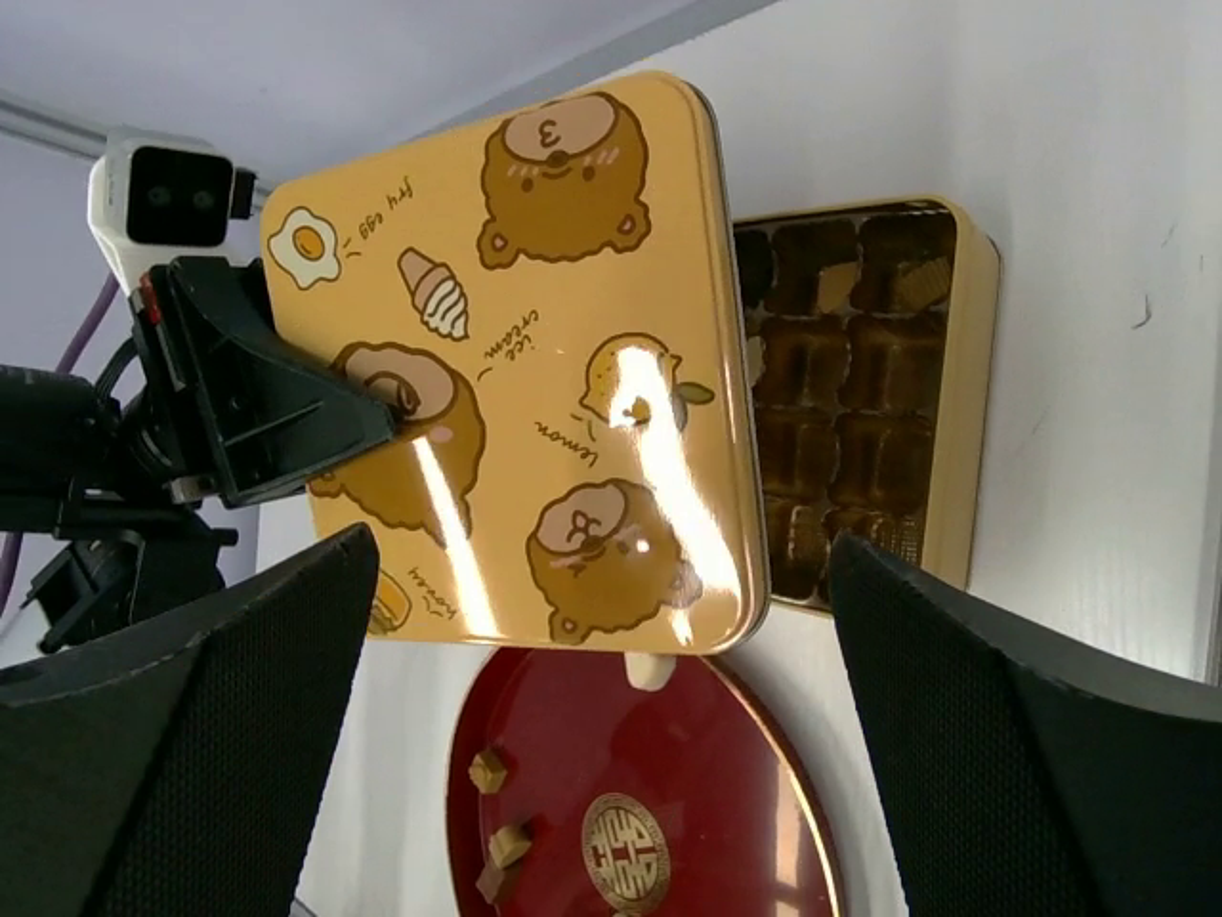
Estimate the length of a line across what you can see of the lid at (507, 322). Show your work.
Actual size ≈ 16.9 cm
Endpoints: (479, 125), (553, 643)
Size in pixels = √((553 - 479)² + (643 - 125)²) = 523 px
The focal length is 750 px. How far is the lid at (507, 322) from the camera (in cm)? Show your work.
Depth = focal length · actual size / size in pixels = 750 · 16.9 / 523 = 24.2 cm
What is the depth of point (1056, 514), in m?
0.314
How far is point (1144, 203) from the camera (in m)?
0.300
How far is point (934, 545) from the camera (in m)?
0.295
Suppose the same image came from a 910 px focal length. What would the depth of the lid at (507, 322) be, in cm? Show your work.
Depth = focal length · actual size / size in pixels = 910 · 16.9 / 523 = 29.4 cm
